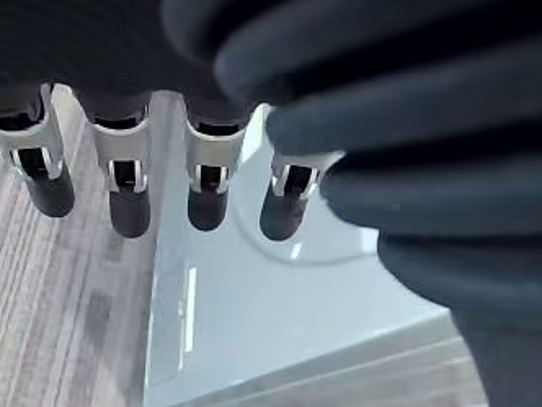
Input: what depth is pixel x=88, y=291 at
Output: I'd estimate 60.8 cm.
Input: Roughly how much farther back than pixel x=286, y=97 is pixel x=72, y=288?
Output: Estimated 53.5 cm.
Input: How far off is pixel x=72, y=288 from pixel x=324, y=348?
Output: 40.0 cm
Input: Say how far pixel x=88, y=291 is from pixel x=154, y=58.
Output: Close to 59.6 cm.
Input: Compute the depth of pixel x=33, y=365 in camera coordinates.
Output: Maybe 53.6 cm.
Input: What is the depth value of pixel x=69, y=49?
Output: Somewhere near 6.7 cm.
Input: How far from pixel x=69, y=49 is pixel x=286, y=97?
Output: Straight line: 3.0 cm.
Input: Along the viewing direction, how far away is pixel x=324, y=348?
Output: I'd say 32.0 cm.
